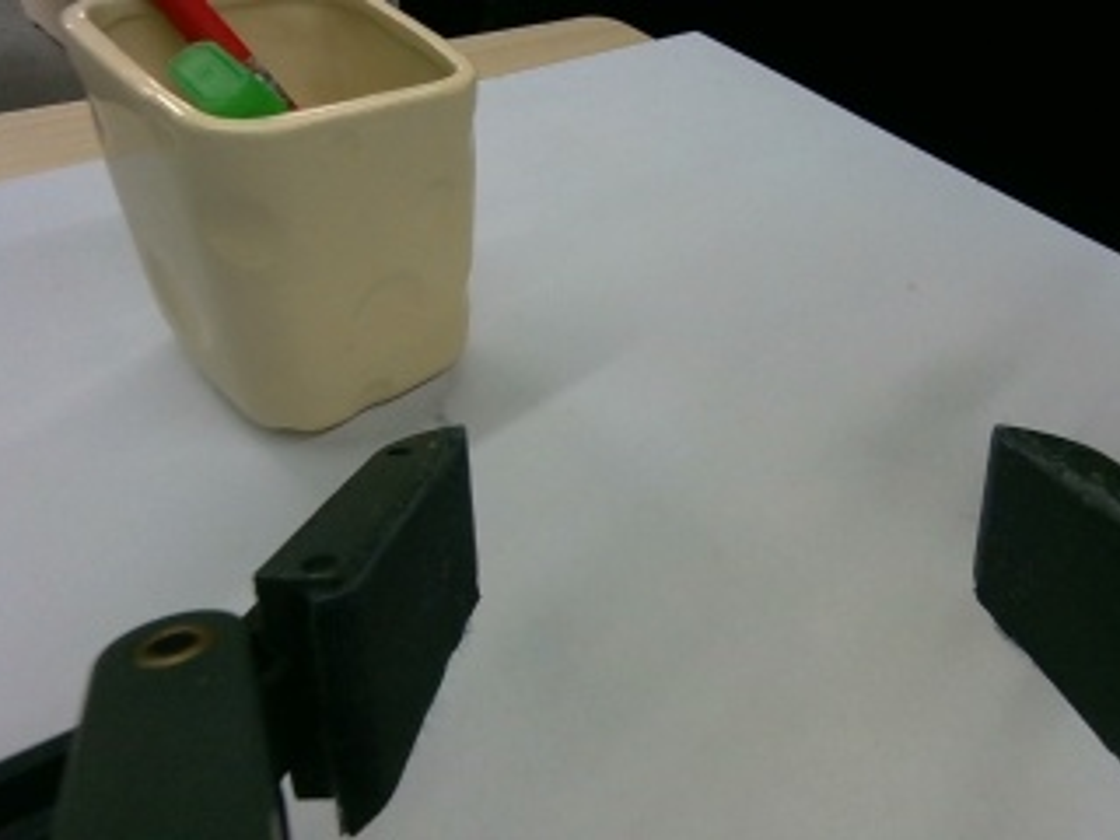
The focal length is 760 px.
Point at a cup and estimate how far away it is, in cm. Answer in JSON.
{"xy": [299, 211], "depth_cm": 18.7}
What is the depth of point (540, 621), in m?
0.224
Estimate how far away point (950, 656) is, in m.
0.244
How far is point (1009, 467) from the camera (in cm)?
8.9
